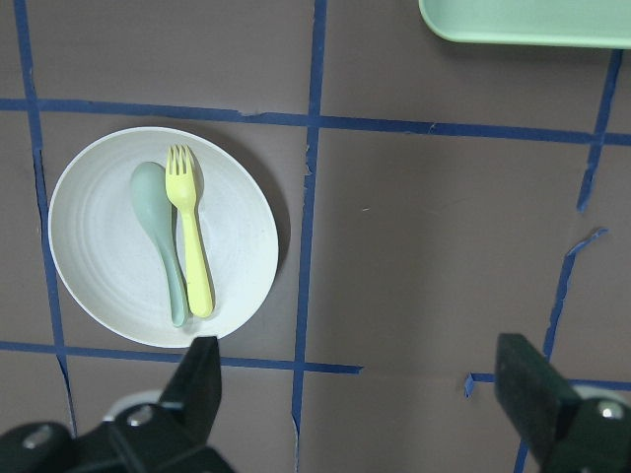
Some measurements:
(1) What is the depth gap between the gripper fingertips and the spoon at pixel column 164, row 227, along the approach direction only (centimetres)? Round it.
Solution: 24 centimetres.
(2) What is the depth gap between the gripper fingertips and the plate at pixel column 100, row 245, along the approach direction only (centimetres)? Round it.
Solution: 25 centimetres.
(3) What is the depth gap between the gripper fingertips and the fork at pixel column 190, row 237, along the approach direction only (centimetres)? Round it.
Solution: 25 centimetres.
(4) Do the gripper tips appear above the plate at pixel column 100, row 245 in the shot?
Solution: No.
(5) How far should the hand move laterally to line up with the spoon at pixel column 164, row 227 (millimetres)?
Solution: Left by 156 millimetres.
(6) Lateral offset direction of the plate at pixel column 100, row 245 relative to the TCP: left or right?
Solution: Left.
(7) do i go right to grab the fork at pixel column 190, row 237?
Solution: No.
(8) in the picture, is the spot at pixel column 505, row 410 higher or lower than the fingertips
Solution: Lower.
